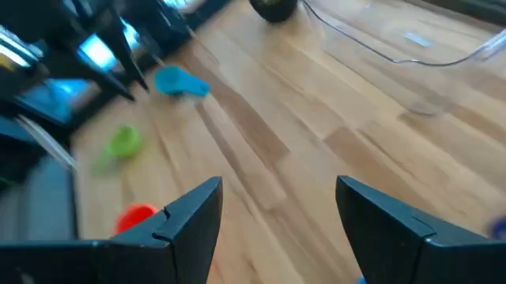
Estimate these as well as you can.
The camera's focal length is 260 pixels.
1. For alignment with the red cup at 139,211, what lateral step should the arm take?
19.0 cm left.
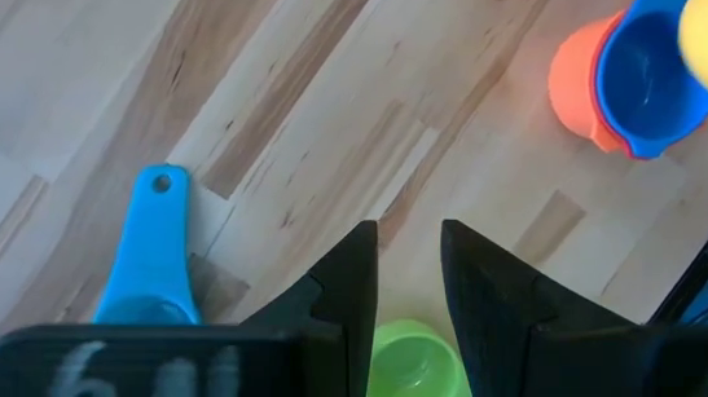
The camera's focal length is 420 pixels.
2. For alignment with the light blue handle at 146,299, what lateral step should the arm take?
14.1 cm left.
